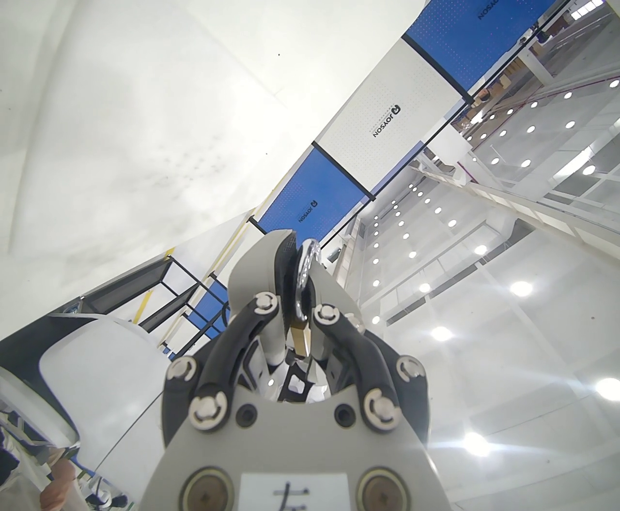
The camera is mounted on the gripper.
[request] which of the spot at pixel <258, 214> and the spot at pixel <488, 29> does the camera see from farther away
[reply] the spot at pixel <258, 214>
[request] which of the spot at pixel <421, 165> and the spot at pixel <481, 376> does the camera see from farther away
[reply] the spot at pixel <421, 165>
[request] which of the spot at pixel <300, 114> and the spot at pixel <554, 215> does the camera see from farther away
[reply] the spot at pixel <554, 215>
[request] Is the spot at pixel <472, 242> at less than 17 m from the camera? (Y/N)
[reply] Y
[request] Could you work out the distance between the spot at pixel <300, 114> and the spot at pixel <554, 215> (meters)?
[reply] roughly 9.5 m
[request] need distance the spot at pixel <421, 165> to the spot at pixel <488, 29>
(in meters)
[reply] roughly 10.0 m
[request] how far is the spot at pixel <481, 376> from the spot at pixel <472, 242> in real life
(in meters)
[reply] roughly 5.0 m
